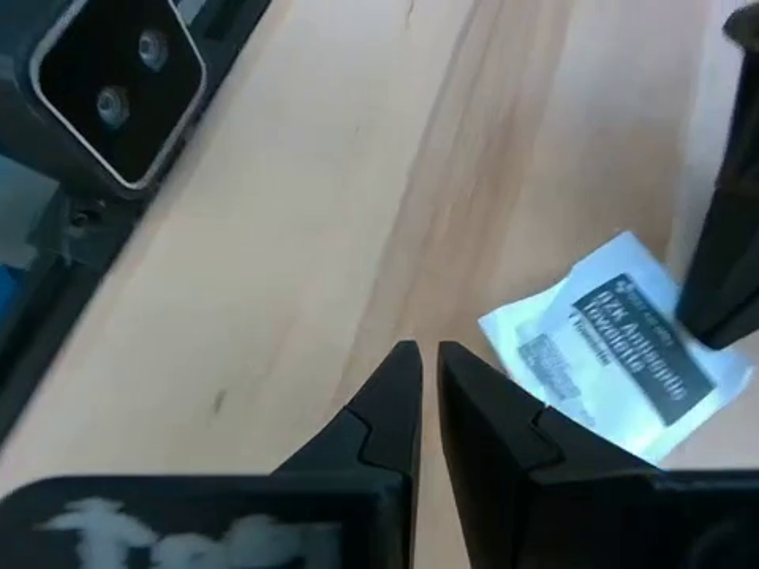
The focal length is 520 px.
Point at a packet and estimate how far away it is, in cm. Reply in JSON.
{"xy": [598, 350], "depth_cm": 12.3}
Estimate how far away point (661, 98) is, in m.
0.149
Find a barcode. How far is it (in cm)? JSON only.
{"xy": [541, 354], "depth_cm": 12.2}
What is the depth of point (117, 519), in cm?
3.5
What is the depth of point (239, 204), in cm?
14.0
